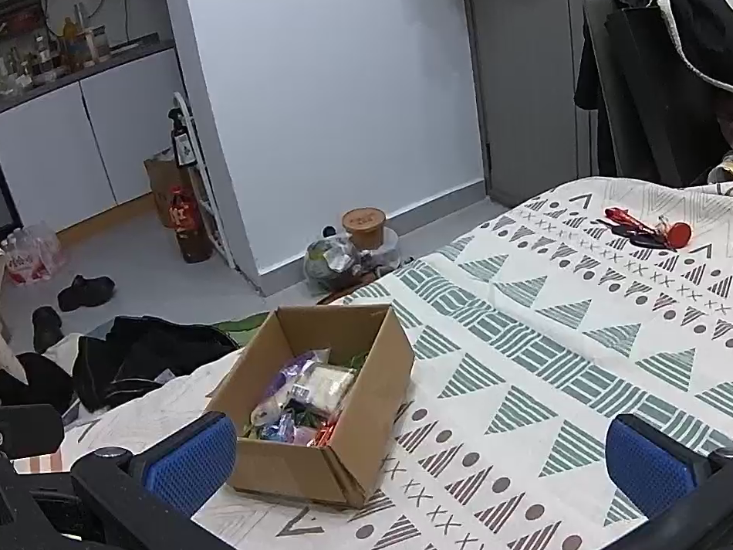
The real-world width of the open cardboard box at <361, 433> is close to 18.3 cm.
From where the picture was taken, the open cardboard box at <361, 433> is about 50.2 cm away.
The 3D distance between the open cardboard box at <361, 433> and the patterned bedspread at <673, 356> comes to 35.0 cm.
